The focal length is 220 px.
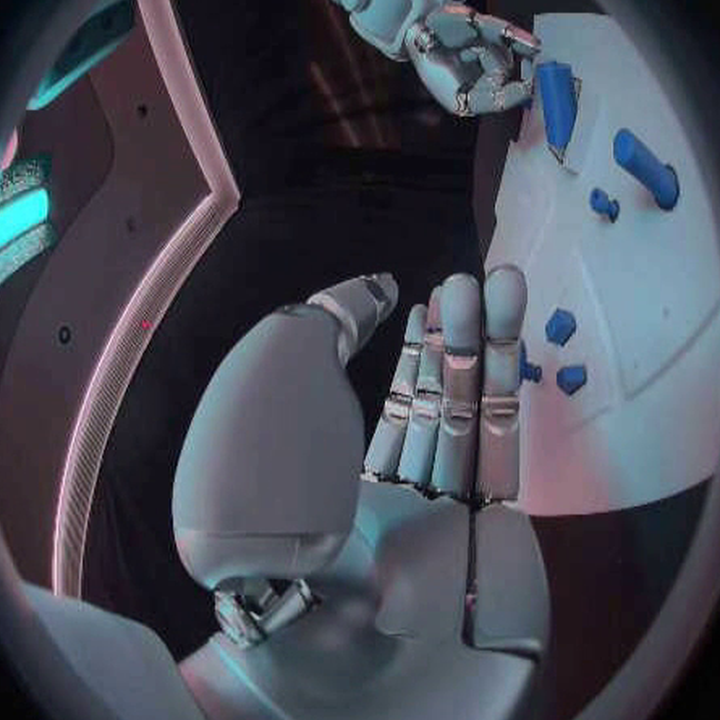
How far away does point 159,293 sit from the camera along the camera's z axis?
3.096ft

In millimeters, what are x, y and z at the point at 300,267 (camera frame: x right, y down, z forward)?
(-259, -320, 895)

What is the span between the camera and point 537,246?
0.182 metres

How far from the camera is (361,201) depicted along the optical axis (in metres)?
0.999

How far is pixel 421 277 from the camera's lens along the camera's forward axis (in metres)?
0.776

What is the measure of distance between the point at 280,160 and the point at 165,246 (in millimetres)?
842

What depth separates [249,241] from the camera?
1049 mm

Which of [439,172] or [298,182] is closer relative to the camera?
[439,172]

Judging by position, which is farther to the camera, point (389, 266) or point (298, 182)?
point (298, 182)

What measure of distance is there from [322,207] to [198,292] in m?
0.782

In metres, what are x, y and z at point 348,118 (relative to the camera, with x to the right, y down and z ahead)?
(-0.046, -0.961, 0.833)

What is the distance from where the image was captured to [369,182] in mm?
1056

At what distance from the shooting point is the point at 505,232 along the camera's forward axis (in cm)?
28.1

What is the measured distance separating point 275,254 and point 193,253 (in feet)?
2.219

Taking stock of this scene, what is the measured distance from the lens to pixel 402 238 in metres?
0.862

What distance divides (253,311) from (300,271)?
0.246 metres

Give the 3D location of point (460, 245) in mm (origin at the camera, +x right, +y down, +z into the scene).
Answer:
(419, -378, 807)

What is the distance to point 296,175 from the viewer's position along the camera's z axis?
1123mm

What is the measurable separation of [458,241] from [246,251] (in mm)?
1044

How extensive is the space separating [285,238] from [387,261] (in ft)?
1.757
